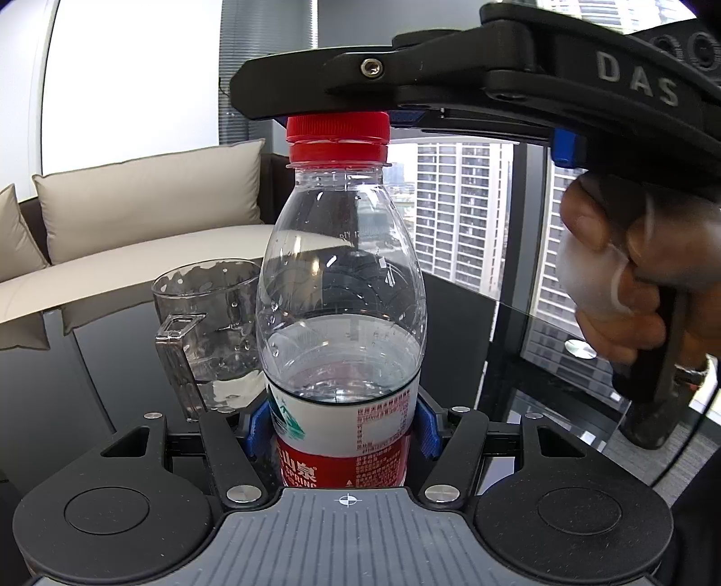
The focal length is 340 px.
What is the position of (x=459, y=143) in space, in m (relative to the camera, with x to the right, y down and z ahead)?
(0.530, -0.797, 1.332)

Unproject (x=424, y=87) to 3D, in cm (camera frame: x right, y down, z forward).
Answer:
(2.2, -6.2, 7.4)

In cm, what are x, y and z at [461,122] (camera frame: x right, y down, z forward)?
(5.4, -9.0, 13.0)

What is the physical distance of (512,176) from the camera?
116.1 cm

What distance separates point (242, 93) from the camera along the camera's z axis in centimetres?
9.3

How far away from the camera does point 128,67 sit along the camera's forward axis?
1.071 meters

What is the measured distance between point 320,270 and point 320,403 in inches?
1.58

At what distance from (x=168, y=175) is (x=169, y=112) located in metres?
0.491

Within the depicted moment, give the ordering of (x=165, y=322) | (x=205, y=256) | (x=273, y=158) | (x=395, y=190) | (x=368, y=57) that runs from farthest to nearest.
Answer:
(x=395, y=190), (x=273, y=158), (x=205, y=256), (x=165, y=322), (x=368, y=57)

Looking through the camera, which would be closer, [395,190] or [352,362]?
[352,362]

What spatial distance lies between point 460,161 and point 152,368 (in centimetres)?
149.5

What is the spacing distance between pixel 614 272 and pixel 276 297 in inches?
5.09

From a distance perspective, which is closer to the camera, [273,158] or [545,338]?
[545,338]

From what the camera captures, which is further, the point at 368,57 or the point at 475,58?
the point at 368,57

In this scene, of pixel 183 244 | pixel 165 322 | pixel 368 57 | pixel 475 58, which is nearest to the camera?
pixel 475 58

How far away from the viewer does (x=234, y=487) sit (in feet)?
0.210

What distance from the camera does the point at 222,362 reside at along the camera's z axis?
0.701ft

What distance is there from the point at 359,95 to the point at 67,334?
0.516 meters

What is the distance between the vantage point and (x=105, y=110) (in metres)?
1.116

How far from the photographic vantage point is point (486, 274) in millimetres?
1467

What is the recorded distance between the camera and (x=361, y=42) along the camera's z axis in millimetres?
1558

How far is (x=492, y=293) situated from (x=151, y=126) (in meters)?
1.836

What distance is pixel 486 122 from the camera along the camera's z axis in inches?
4.93
